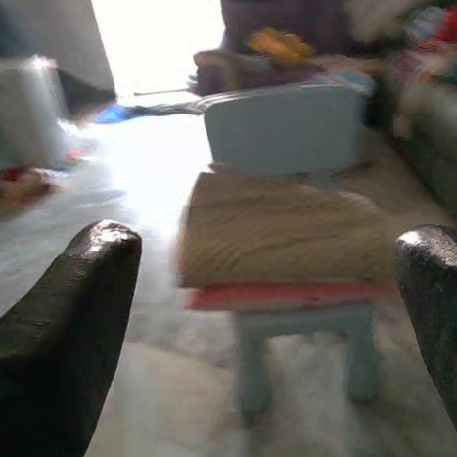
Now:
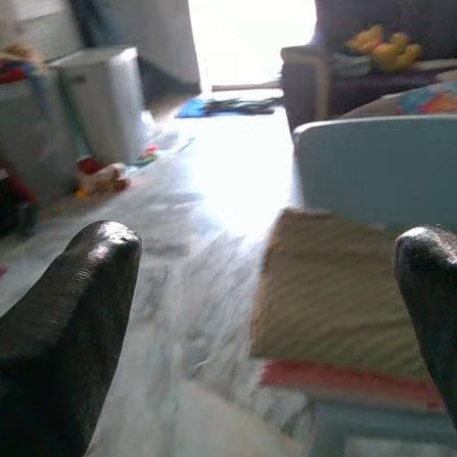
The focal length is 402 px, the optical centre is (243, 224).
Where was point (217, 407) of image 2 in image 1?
[161, 358]
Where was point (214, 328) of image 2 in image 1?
[151, 298]
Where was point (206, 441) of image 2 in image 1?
[154, 385]
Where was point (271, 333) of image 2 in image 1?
[195, 265]
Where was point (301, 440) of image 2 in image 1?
[233, 368]
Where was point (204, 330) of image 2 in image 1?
[142, 301]
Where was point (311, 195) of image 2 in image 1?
[218, 158]
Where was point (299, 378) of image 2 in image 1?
[221, 297]
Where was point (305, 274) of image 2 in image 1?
[219, 219]
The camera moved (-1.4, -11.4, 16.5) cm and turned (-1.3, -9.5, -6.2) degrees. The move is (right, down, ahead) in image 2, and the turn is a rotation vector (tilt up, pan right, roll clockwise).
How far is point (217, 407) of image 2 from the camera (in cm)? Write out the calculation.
Same point in image 1: (161, 358)
Lens distortion: small
Corrected for the turn = (161, 358) rotated by (1.3, 9.5, 6.2) degrees = (216, 339)
Parallax in y = 339 - 407 = -68 px
Pixels from centre = 339 - 224 = 115 px
Depth = (focal length * move down - pixels from centre * move ahead) / parallax = (402 * (-11.4) - 115 * 16.5) / (-68) = (-4582.8 - 1897.5) / (-68) = -6480.3 / (-68) = 95.3 cm
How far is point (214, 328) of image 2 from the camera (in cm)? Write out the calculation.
Same point in image 1: (151, 298)
Lens distortion: small
Corrected for the turn = (151, 298) rotated by (1.3, 9.5, 6.2) degrees = (213, 280)
Parallax in y = 280 - 328 = -48 px
Pixels from centre = 280 - 224 = 56 px
Depth = (focal length * move down - pixels from centre * move ahead) / parallax = (402 * (-11.4) - 56 * 16.5) / (-48) = (-4582.8 - 924) / (-48) = -5506.8 / (-48) = 114.7 cm
